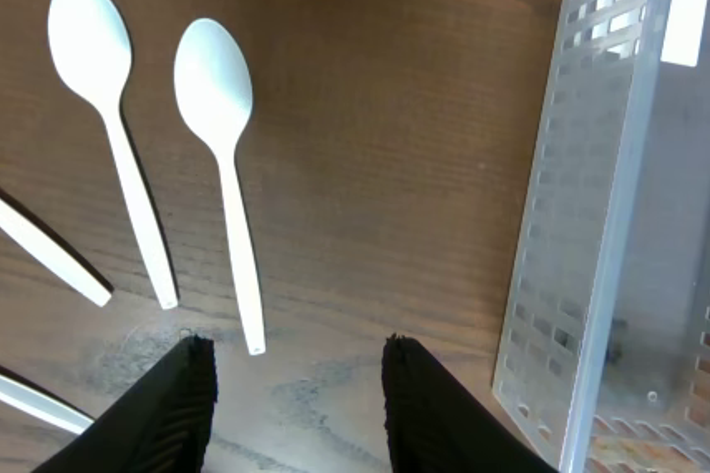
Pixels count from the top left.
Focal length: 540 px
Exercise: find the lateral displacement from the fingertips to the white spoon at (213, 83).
left 39 millimetres
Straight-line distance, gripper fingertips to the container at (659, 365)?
291 millimetres
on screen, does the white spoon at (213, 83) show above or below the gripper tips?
above
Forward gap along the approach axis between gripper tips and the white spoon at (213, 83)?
191 millimetres
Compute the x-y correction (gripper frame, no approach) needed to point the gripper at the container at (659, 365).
right 201 millimetres, down 150 millimetres
